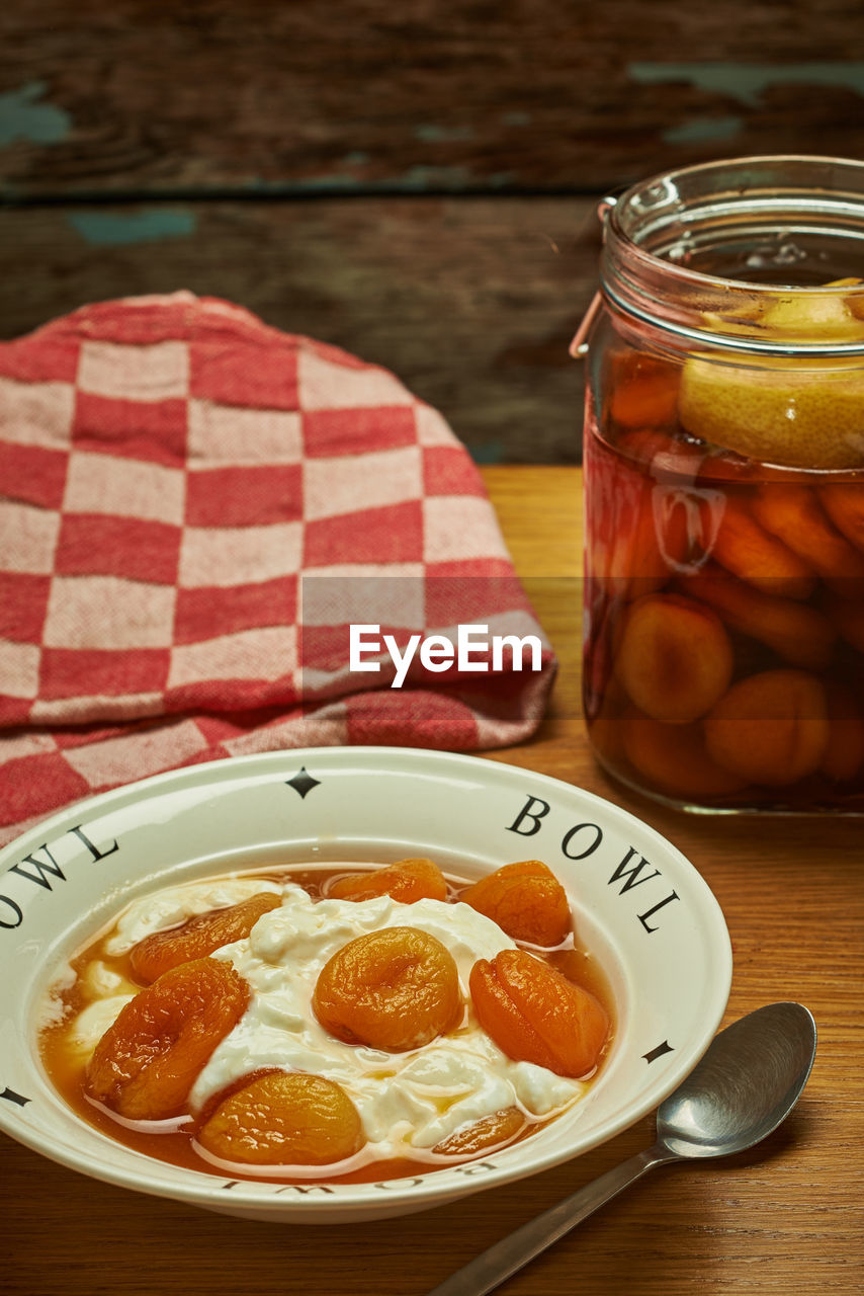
(1) What distance is the spoon bowl at (742, 1083) from the camera at in metres? Answer in JSON.
Solution: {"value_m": 0.526}
